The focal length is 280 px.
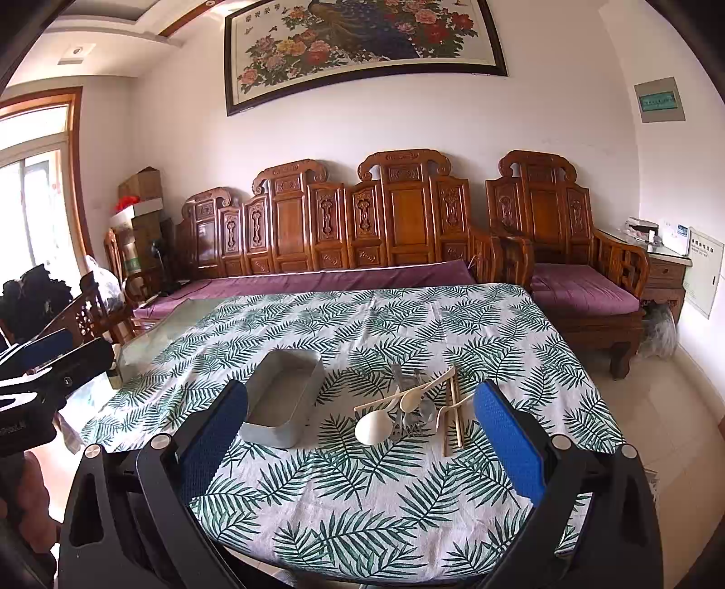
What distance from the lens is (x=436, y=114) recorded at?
1.276 m

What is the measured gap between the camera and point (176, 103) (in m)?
1.455

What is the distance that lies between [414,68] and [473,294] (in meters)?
1.372

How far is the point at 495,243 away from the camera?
906 mm

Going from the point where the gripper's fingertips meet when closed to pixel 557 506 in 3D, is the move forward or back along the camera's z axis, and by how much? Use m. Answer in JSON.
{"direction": "back", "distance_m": 0.087}

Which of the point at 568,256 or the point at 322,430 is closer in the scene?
the point at 322,430

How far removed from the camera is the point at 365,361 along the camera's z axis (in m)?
0.590

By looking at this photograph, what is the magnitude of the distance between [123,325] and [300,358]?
189.5 cm

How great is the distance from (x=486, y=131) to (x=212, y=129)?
1.838 m

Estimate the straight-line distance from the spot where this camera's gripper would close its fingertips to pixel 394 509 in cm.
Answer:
27.4

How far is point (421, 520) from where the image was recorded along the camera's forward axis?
0.864ft

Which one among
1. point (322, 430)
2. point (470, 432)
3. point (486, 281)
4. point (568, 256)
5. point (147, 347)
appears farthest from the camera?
point (568, 256)

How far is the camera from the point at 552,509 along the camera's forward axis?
4.2 centimetres

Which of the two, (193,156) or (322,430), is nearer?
(322,430)

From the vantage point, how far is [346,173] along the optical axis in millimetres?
1524

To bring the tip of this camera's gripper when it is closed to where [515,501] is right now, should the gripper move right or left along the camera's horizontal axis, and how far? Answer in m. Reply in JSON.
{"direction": "right", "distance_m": 0.199}

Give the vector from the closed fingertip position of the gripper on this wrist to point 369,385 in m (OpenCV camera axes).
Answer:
(0.016, 0.115, 0.391)

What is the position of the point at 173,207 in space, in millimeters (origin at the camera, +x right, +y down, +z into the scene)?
(-1541, -808, 1819)

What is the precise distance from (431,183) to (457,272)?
0.529 m

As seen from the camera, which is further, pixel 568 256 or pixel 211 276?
pixel 211 276

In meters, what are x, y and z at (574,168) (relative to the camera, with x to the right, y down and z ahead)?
(1.309, -0.843, 1.178)

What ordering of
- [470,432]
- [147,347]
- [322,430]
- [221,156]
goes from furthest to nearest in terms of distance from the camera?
1. [221,156]
2. [147,347]
3. [322,430]
4. [470,432]

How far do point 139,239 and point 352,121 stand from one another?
1732 millimetres

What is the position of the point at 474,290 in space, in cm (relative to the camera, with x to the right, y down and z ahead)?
(36.6, -5.1, 85.0)

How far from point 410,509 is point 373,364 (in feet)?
1.072

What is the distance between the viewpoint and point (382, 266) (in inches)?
61.77

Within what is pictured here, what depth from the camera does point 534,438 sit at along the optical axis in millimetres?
71
